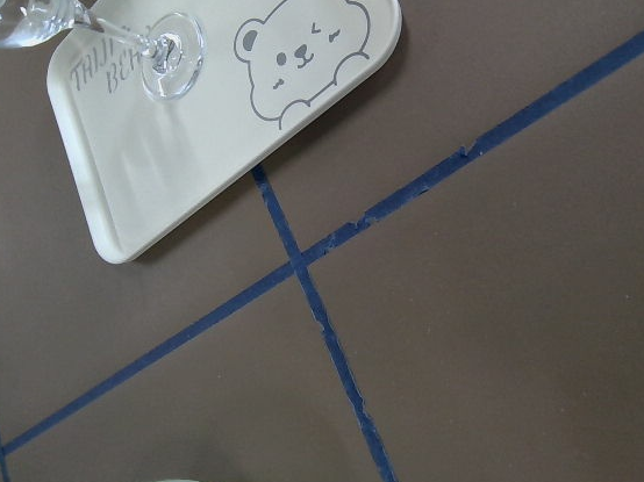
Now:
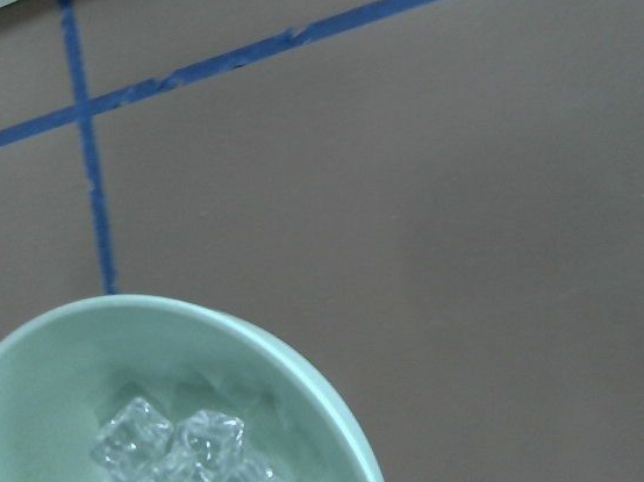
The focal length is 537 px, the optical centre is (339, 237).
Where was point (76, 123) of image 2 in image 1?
[295, 275]
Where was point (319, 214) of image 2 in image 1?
[539, 309]
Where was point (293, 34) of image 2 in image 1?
[465, 151]
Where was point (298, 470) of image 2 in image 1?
out of view
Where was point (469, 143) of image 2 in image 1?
out of view
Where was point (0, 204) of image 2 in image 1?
[250, 358]
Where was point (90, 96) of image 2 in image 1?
[301, 250]
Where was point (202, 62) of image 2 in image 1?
[389, 197]
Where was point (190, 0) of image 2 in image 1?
[364, 148]
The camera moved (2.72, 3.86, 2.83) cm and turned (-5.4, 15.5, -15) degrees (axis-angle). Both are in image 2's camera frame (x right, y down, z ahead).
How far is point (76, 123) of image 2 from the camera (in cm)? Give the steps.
Match in image 1: (295, 275)
Lens distortion: small
Corrected for the turn = (295, 275) rotated by (5.4, -15.5, 15) degrees = (141, 192)
Disparity in y = 192 − 123 = 69 px
Pixels from centre = 192 − 237 = -45 px
Depth = (focal length × move down − pixels from centre × move ahead) / disparity = (537 × 3.86 − (-45) × 2.83) / 69 = (2072.82 − (-127.35)) / 69 = 2200.17 / 69 = 31.9 cm
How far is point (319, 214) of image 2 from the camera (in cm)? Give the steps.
Match in image 1: (539, 309)
Lens distortion: small
Corrected for the turn = (539, 309) rotated by (5.4, -15.5, 15) degrees = (369, 283)
Disparity in y = 283 − 214 = 69 px
Pixels from centre = 283 − 237 = 46 px
Depth = (focal length × move down − pixels from centre × move ahead) / disparity = (537 × 3.86 − 46 × 2.83) / 69 = (2072.82 − 130.18) / 69 = 1942.64 / 69 = 28.2 cm
